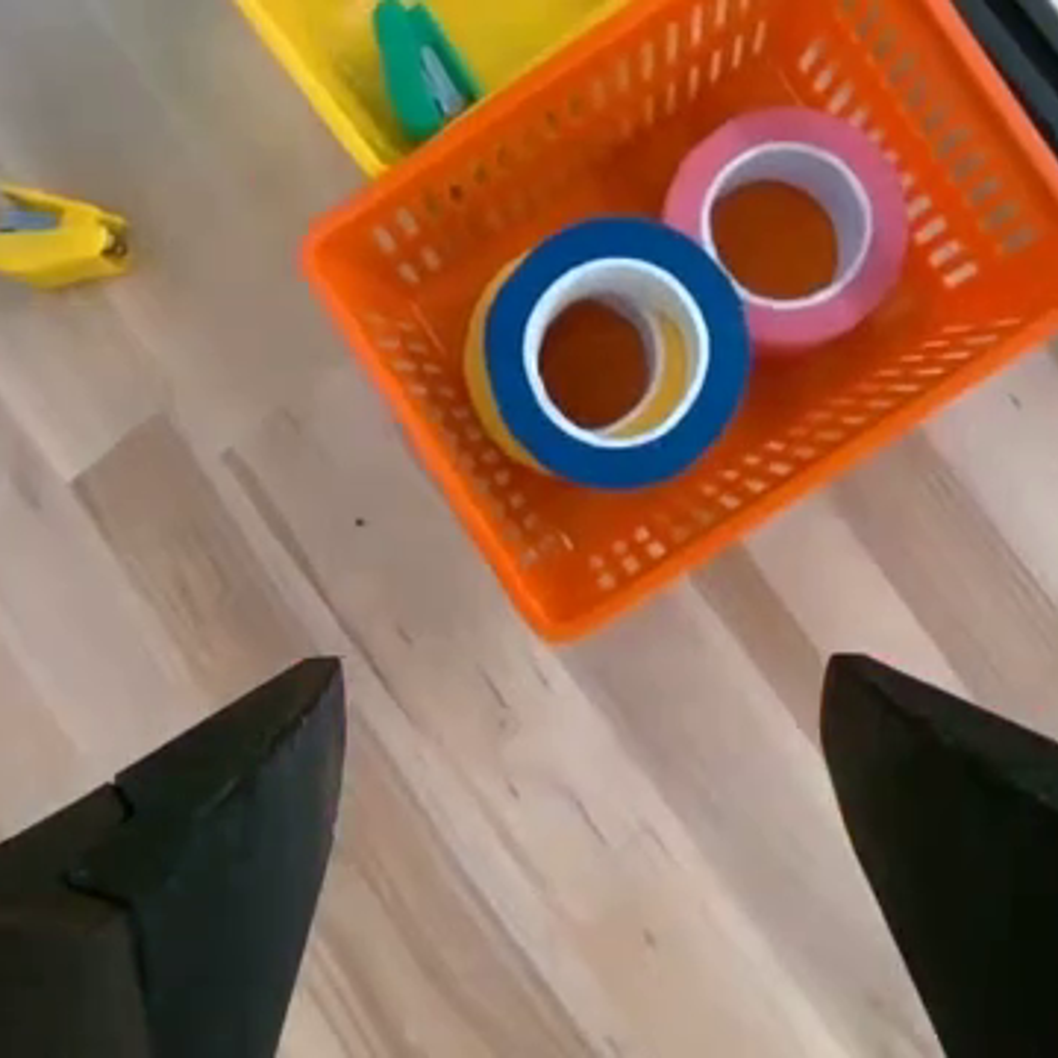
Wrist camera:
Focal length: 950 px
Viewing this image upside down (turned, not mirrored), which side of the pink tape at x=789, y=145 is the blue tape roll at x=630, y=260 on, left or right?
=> Right.
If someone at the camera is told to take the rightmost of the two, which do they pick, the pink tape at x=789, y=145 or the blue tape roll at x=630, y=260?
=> The pink tape.
